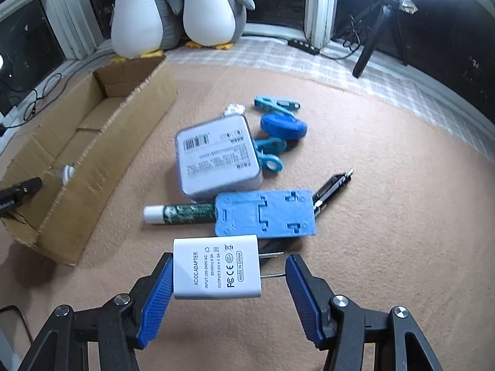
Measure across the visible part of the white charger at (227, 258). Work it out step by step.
Physical size ≈ 3.3 cm
Edge pixels: (226, 236), (229, 298)
Apparent size = √((229 − 226)² + (298 − 236)²) = 62 px
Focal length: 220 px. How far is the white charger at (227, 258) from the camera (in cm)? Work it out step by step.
Depth = focal length × physical size / apparent size = 220 × 3.3 / 62 = 11.7 cm
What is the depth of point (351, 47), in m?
0.325
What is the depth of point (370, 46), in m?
0.240
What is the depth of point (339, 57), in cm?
32.6
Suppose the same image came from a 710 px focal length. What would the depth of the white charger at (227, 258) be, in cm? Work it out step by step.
Depth = focal length × physical size / apparent size = 710 × 3.3 / 62 = 37.8 cm
